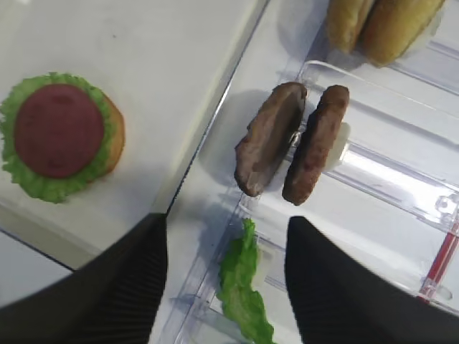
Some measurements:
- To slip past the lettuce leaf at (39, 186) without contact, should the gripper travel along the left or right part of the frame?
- Right.
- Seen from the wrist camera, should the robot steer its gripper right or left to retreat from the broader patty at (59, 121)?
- Right.
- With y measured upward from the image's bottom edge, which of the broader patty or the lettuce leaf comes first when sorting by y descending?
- The broader patty.
